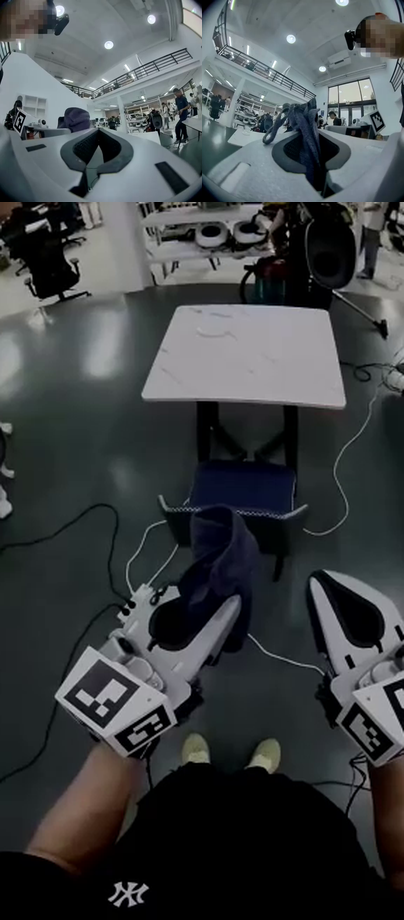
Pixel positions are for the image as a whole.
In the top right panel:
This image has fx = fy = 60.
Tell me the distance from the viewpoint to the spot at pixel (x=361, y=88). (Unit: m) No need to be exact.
approximately 3.0 meters
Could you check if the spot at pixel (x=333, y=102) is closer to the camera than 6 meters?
yes
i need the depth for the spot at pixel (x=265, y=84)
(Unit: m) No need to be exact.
approximately 2.9 meters
